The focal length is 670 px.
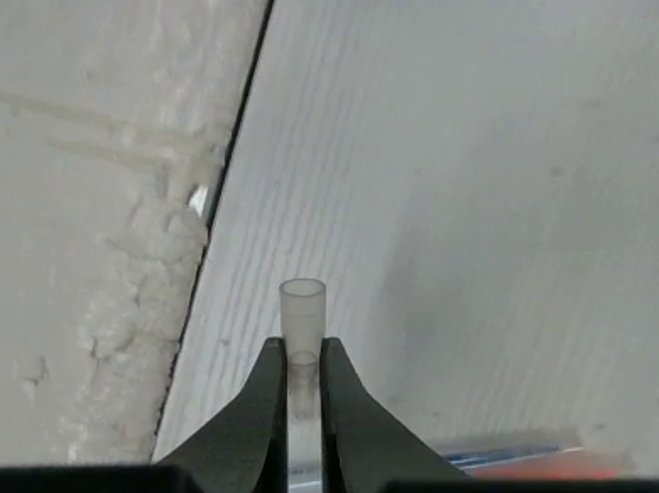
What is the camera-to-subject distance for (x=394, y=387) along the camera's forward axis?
22.4 cm

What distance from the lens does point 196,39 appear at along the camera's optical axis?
227 mm

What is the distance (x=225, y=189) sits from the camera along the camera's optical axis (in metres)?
0.231

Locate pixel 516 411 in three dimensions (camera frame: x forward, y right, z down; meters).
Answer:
(0.219, 0.062, 0.054)

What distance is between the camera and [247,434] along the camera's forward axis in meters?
0.091

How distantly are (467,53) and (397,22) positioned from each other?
2.5cm

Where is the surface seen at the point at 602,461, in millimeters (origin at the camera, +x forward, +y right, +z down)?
(216, 89, 70)

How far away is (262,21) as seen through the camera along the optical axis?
0.229m

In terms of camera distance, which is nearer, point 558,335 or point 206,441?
point 206,441

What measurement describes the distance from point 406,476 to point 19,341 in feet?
0.655

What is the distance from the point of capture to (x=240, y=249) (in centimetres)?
23.1

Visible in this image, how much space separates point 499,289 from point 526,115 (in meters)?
0.057

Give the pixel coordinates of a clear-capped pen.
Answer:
(303, 306)

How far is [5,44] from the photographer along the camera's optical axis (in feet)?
0.772

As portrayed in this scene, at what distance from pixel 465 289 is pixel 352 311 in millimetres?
38

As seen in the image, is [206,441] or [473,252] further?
[473,252]

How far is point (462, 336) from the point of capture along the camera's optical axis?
0.222 meters
